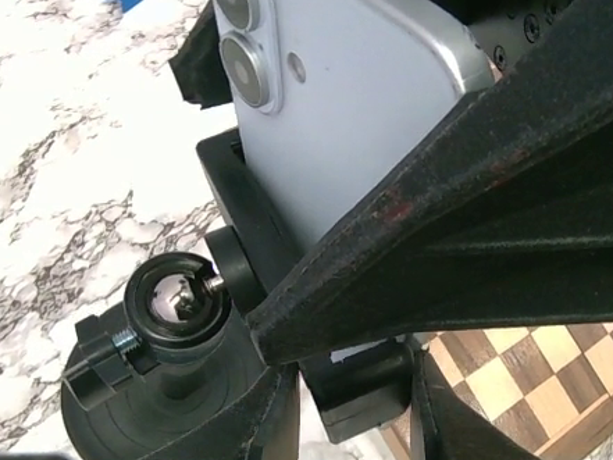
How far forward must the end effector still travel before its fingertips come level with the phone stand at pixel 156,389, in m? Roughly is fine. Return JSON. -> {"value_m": 0.06}
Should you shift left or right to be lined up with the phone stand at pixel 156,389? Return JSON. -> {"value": "left"}
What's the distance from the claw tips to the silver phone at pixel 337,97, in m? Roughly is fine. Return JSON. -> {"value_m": 0.08}
